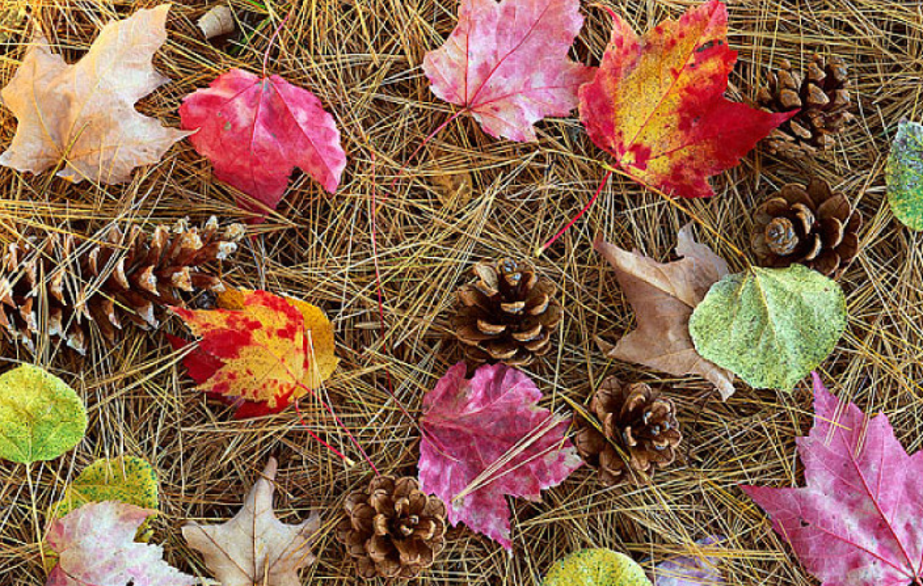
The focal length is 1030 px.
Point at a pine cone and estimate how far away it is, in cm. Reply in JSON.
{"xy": [506, 313], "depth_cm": 42.9}
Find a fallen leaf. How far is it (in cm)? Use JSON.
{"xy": [490, 446], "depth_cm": 43.2}
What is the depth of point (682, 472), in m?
0.445
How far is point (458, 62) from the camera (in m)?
0.435
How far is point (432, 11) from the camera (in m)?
0.451
